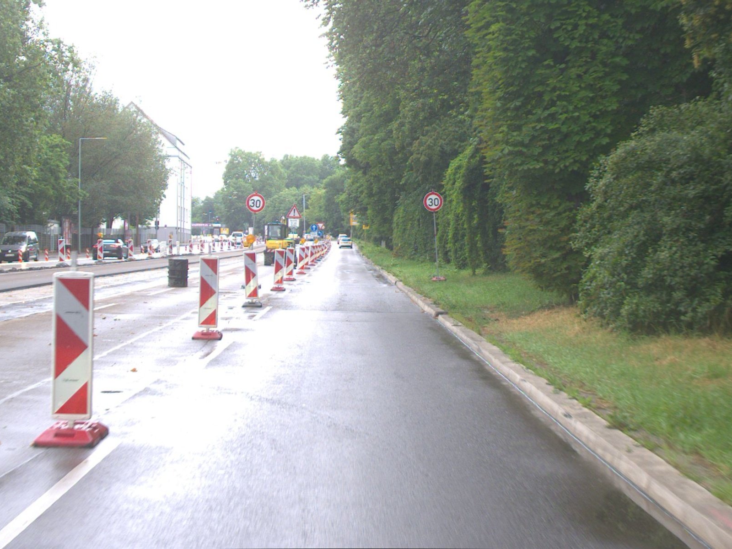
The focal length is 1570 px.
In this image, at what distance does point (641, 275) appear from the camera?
20.5 meters

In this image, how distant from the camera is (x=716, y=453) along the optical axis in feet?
32.7

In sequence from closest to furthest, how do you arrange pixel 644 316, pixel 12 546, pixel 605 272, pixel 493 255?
pixel 12 546 < pixel 644 316 < pixel 605 272 < pixel 493 255

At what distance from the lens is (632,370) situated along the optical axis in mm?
15450

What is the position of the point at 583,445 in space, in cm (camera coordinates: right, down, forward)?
(157, 123, 1131)

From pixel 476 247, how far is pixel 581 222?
38107 millimetres

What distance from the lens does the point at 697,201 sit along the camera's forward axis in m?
20.1

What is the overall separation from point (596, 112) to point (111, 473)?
1683 cm

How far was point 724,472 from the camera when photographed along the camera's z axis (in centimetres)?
889

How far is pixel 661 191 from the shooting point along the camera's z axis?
21.0m

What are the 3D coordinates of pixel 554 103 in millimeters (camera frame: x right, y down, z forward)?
(3101, -2794, 25844)

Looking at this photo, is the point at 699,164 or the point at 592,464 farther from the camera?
the point at 699,164

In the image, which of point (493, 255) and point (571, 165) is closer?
point (571, 165)

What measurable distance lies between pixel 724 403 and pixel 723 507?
182 inches

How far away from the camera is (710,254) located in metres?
19.7

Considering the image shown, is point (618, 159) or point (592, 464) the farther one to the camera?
point (618, 159)

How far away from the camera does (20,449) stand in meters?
10.8

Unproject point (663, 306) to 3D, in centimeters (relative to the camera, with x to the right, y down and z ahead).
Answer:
(378, 41, 1995)

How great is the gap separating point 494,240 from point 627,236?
1117 inches

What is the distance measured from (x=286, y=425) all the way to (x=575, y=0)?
48.9ft

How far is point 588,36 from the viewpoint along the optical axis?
26027 millimetres

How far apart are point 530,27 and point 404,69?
1874 cm

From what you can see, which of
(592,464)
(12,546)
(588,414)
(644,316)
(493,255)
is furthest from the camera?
(493,255)
